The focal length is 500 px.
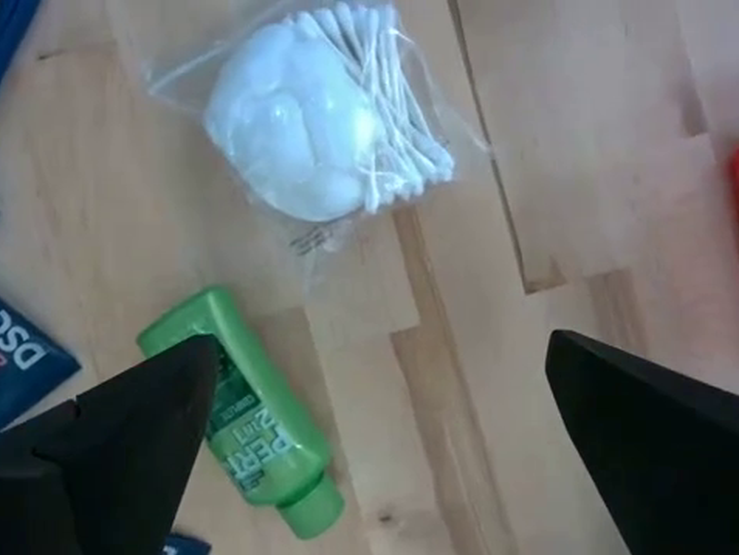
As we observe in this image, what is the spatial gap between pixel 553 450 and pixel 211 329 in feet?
0.470

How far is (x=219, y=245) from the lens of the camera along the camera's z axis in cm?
19.9

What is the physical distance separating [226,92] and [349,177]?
2.07 inches

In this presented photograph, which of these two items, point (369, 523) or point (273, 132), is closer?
point (273, 132)

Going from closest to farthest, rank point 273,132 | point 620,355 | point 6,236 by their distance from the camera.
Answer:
point 620,355
point 273,132
point 6,236

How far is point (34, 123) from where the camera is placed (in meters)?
0.194

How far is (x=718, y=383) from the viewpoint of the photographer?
0.209 meters

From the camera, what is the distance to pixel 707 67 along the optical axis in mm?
205

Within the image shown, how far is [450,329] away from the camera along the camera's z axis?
20.4 cm

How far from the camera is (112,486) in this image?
0.067 metres

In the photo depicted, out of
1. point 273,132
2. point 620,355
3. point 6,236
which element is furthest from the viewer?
point 6,236

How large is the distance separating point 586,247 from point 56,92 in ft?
0.722

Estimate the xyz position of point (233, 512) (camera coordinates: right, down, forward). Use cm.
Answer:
(-5.6, 9.5, 20.3)

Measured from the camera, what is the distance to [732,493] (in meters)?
0.070

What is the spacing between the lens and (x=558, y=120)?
8.00 inches

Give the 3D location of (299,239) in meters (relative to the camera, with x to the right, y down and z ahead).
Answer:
(-0.028, -0.015, 0.200)

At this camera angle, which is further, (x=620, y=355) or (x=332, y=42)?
(x=332, y=42)

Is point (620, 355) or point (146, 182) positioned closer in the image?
point (620, 355)

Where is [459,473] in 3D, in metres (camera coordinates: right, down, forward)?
(0.036, 0.079, 0.206)

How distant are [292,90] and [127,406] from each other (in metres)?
0.131

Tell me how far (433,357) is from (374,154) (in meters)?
0.083

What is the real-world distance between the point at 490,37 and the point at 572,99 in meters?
0.041

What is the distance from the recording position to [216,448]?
0.584 ft
